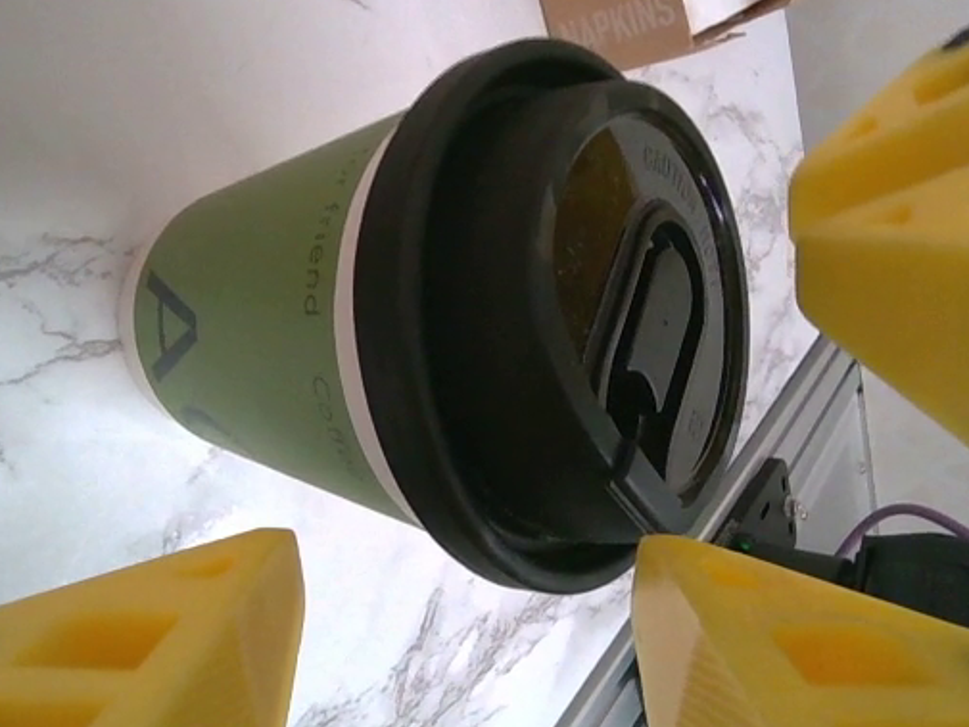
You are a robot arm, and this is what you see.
My fingers need to get to the green paper cup at (265, 359). Left or right, up or down, forward or back, by how much each (meters)? Tell me briefly.
=> It needs 0.033 metres to the left, 0.011 metres up and 0.033 metres forward.
